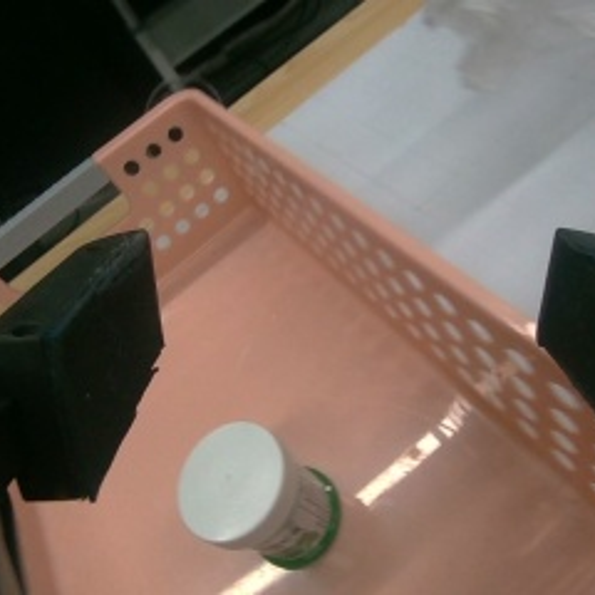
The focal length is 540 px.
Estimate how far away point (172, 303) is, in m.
0.319
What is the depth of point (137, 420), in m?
0.278
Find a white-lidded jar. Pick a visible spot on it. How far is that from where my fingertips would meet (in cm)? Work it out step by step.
Where the fingertips would meet: at (347, 275), depth ≈ 10.8 cm
White-lidded jar: at (259, 502), depth ≈ 17.1 cm
Ahead = object depth - fingertip depth = 17.1 - 10.8 = 6.3 cm
Right of the fingertips ≈ -2.5 cm
Down from the fingertips ≈ 6.9 cm
Total distance = √(ahead² + right² + down²) = √(6.3² + (-2.5)² + 6.9²) = 9.7 cm
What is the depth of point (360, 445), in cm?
22.6
